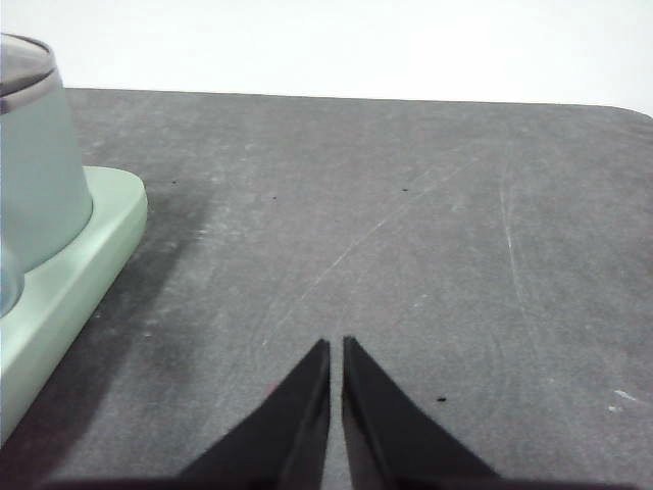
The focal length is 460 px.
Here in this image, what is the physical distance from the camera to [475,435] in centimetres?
23.2

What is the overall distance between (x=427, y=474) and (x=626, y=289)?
0.330 m

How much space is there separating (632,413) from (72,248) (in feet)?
1.037

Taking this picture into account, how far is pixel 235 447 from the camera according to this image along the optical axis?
7.4 cm

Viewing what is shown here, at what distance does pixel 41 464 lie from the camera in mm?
211

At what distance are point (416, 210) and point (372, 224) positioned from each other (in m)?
0.048

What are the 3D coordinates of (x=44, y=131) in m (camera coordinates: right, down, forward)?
(-0.146, -0.057, 0.232)

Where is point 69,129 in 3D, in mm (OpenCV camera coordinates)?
(-149, -64, 260)

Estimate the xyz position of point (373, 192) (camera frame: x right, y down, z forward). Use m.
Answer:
(0.038, -0.049, 0.443)

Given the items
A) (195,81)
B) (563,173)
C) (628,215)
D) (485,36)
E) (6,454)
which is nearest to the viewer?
(6,454)

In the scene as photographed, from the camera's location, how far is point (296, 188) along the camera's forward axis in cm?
44.4

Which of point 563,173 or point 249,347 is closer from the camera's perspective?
point 249,347

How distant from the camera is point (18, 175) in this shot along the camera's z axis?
221mm

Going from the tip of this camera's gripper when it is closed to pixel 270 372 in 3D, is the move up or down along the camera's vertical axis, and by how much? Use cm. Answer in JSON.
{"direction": "down", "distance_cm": 4.3}

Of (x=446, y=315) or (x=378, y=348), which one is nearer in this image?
(x=378, y=348)

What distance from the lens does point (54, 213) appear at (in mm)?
247

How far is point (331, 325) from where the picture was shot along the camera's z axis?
29.3 cm

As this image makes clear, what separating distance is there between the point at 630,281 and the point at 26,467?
1.275 ft

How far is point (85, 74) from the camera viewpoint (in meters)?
0.675

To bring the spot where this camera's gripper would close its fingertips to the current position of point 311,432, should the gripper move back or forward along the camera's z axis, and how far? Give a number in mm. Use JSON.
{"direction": "back", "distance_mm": 36}

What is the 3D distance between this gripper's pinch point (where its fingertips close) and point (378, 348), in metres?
0.160

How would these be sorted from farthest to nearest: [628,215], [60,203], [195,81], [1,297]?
[195,81] > [628,215] > [60,203] > [1,297]

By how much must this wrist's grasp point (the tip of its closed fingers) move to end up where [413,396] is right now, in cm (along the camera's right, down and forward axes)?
(4.2, 5.3, 12.7)

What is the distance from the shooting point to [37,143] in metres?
0.229

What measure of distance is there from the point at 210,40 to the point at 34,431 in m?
0.566

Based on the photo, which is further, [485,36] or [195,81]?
[195,81]

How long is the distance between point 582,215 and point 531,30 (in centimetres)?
33.5
